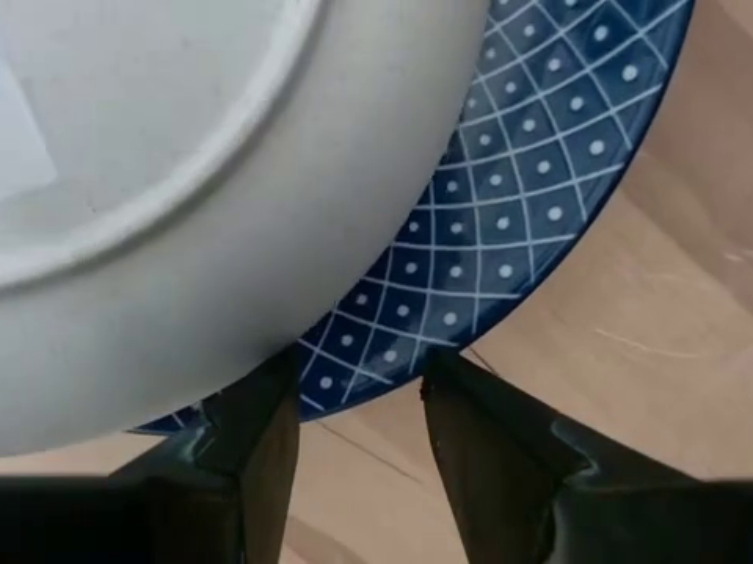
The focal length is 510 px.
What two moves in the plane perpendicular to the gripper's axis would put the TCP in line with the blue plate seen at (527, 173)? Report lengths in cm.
3.4 centimeters to the right; 3.9 centimeters up.
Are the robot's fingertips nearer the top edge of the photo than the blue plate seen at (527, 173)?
No.
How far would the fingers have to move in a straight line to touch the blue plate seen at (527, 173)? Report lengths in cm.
About 5.4 centimeters.
